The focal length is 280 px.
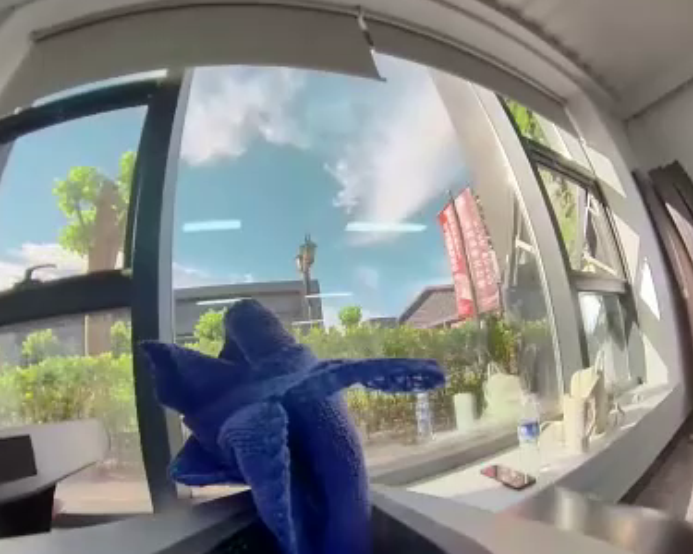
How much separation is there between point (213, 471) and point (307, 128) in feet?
4.157

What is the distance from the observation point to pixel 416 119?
141.2 cm

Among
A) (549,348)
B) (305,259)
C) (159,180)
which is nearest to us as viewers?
(159,180)

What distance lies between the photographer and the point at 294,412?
74mm

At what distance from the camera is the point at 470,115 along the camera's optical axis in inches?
63.88

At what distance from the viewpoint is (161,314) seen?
63.7cm

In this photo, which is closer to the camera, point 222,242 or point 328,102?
point 222,242

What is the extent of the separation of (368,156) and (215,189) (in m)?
0.655

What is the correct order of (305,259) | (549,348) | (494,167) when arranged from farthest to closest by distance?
(494,167) > (549,348) > (305,259)

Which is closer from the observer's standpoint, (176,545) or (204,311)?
(176,545)

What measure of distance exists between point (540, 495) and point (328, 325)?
0.797m

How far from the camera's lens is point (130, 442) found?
1.825 ft

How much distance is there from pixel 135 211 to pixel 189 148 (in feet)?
1.097

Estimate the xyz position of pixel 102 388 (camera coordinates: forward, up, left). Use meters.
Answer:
(0.579, -0.277, 0.690)

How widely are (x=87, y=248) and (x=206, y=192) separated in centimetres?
41.9

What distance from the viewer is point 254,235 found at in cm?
94.2

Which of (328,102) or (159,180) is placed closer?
(159,180)

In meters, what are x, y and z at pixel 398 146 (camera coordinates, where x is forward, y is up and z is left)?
(1.315, 0.615, -0.242)

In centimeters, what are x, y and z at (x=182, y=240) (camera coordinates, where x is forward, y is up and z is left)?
(83.9, 13.7, 52.5)

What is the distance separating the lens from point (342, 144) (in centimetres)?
118.8

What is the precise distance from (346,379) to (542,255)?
5.272 feet

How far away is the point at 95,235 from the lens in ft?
2.265

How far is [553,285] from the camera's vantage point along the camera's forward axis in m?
1.261
